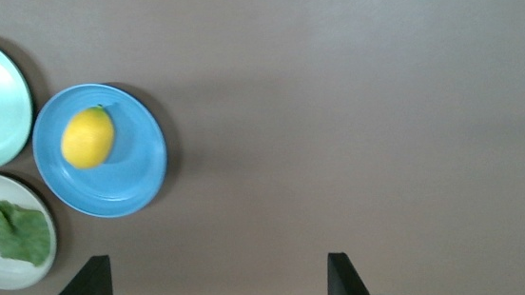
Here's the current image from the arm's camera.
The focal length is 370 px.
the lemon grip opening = 7.0 centimeters
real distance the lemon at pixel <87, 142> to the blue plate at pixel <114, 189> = 9.8 centimeters
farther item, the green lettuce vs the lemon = the green lettuce
